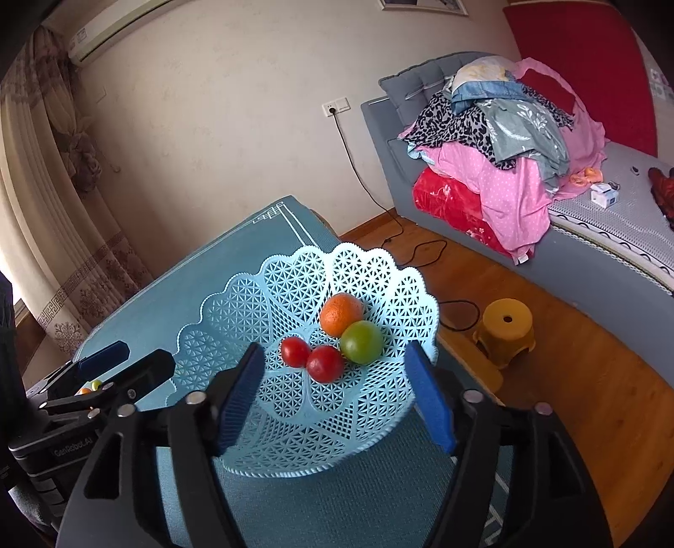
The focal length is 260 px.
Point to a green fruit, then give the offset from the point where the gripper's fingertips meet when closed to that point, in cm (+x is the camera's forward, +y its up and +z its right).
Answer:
(361,342), offset (5.4, -1.0, 1.8)

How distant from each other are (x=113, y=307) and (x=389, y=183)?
178.8cm

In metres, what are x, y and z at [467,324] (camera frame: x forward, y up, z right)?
(0.966, -0.194, 0.552)

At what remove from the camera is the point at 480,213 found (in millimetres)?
1035

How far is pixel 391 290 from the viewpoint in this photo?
212mm

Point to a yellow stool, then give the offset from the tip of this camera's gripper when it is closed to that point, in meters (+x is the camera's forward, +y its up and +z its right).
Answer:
[506,329], offset (0.596, -0.137, 0.578)

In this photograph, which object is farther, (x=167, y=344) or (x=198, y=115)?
(x=198, y=115)

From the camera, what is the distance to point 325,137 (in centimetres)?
145.9

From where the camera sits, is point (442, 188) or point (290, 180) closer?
point (442, 188)

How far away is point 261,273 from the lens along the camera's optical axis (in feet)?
0.861

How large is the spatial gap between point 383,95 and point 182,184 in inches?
56.56

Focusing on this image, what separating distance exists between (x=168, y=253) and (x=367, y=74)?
1757 millimetres

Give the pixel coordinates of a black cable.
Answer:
(445, 242)

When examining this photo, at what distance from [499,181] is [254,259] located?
976 millimetres

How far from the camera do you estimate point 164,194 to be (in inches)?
48.67

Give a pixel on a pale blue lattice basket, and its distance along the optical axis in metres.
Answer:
(236,304), 0.250 metres

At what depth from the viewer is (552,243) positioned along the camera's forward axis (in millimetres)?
736

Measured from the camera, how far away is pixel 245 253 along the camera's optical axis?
45.1 cm

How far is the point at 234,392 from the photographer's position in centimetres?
7.8

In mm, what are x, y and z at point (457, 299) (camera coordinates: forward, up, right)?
(1086, -98, 558)

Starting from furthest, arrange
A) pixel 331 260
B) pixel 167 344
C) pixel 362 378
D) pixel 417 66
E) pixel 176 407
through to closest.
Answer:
pixel 417 66 → pixel 167 344 → pixel 331 260 → pixel 362 378 → pixel 176 407
